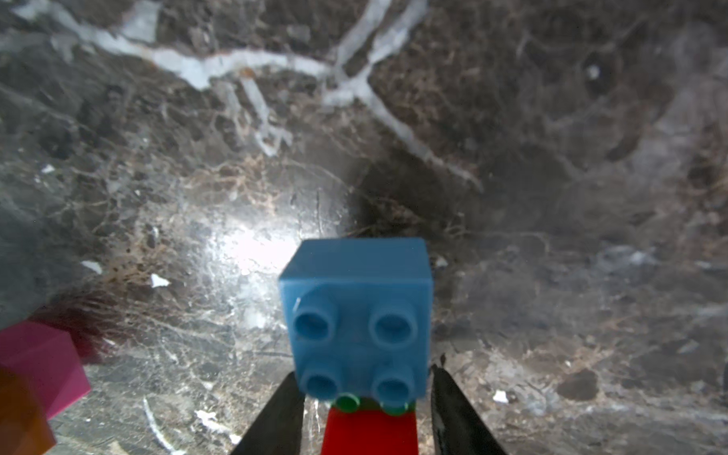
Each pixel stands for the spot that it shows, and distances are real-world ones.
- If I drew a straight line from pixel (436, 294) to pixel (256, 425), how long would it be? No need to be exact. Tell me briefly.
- Best guess: 7 centimetres.
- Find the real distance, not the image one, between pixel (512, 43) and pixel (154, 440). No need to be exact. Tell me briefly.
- ~24 centimetres
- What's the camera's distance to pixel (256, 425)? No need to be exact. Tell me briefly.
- Roughly 7 centimetres from the viewpoint.
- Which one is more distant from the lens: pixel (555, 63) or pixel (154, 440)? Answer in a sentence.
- Pixel (154, 440) is farther.
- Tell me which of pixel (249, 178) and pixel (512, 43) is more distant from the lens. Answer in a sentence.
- That would be pixel (249, 178).
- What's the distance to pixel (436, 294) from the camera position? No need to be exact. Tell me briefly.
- About 10 centimetres from the camera.
